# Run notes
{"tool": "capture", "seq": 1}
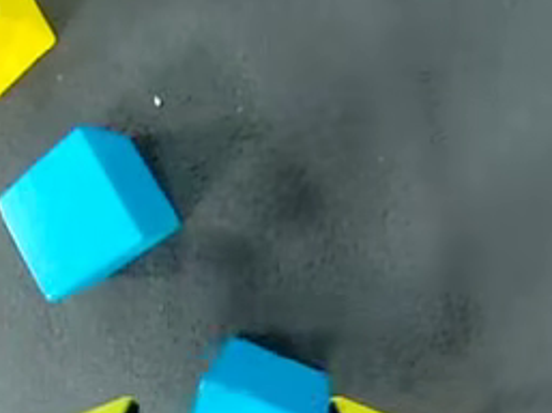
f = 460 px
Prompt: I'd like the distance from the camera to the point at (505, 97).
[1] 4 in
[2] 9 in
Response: 1

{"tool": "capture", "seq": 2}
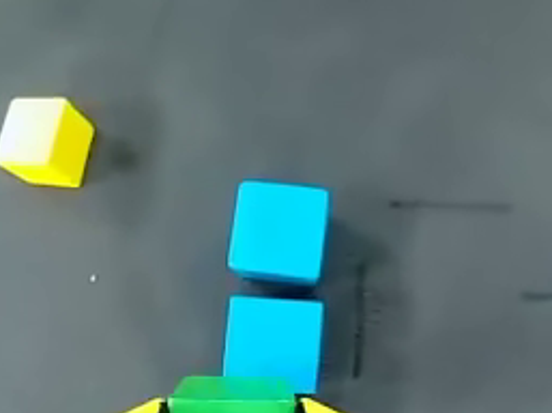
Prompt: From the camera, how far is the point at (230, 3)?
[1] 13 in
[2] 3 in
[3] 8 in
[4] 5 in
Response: 3

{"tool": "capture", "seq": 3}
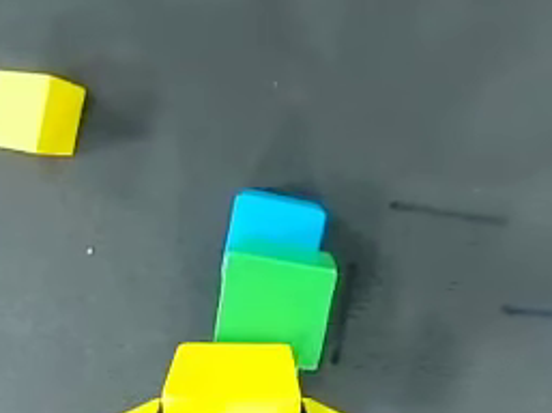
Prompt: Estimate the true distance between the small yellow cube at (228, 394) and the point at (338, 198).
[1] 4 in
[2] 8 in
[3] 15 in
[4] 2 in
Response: 1

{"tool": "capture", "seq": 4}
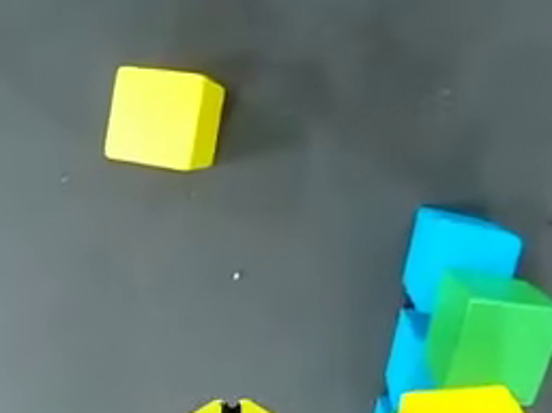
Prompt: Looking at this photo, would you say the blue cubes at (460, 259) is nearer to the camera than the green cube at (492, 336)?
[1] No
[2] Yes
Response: 1

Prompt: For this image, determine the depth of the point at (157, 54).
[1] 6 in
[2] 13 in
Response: 1

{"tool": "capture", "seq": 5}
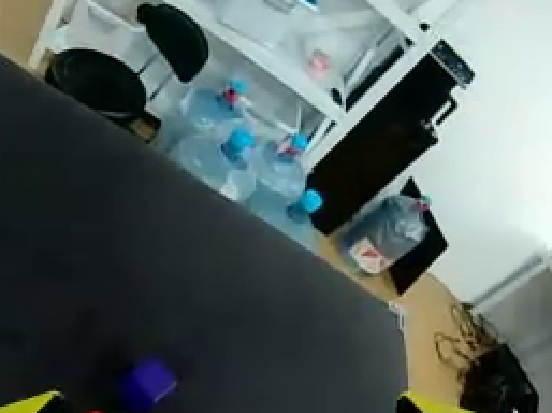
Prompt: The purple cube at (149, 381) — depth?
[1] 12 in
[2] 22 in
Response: 1

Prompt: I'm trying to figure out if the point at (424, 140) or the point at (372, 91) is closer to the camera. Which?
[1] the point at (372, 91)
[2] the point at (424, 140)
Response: 1

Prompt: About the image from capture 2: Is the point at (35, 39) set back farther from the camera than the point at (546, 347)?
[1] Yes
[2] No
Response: 1

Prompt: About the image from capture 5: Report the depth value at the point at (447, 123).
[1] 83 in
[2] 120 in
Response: 1

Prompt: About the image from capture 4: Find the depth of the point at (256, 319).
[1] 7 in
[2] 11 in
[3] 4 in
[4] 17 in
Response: 1

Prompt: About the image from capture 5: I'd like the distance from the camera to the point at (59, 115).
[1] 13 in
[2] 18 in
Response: 2

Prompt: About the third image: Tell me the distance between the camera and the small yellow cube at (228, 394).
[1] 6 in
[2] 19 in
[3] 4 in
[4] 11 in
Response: 3

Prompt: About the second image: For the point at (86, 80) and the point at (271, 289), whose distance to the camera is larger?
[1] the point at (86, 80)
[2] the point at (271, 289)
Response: 1

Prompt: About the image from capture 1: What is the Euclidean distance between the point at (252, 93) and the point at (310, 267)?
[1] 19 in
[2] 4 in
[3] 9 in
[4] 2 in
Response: 4

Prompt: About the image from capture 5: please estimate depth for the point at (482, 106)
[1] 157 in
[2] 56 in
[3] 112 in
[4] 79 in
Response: 4

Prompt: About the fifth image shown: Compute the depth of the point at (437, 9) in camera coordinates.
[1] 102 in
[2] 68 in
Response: 2

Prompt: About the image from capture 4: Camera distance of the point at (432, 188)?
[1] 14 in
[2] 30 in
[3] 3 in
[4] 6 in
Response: 4

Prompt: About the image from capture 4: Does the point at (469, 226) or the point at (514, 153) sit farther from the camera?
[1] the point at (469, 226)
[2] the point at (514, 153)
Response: 2

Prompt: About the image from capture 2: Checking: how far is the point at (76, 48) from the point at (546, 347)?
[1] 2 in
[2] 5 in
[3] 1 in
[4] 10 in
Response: 4

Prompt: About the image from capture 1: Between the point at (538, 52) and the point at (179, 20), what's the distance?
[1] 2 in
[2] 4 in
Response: 2

